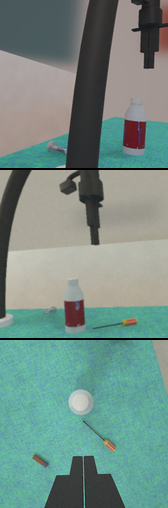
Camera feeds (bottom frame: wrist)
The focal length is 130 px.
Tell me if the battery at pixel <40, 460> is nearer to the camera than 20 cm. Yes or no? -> No.
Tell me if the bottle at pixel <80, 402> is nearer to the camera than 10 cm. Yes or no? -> No.
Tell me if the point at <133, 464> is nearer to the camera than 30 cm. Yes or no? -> No.
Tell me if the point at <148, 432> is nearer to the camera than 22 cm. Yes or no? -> No.
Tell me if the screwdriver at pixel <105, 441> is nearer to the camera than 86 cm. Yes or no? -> Yes.
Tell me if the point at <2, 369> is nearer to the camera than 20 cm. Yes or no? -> No.
